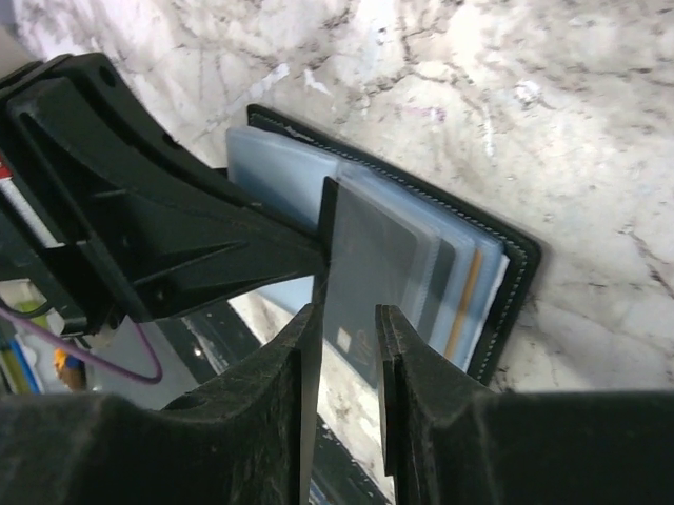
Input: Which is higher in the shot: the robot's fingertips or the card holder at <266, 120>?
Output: the card holder at <266, 120>
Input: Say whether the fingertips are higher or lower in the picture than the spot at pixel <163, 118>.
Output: lower
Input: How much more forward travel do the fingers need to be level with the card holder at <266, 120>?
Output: 112 mm
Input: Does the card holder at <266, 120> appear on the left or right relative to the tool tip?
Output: left
